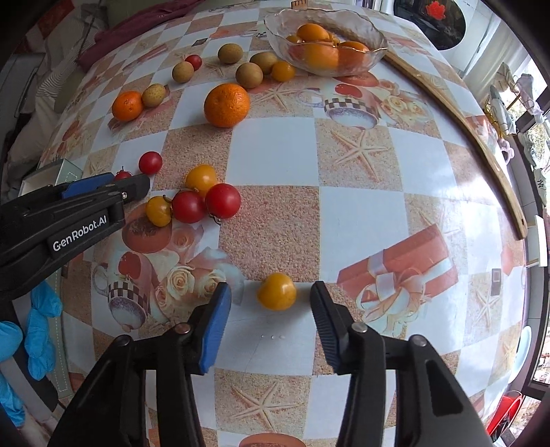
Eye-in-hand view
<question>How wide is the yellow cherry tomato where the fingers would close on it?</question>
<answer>Around 21 mm</answer>
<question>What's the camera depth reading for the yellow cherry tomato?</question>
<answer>Around 109 mm</answer>
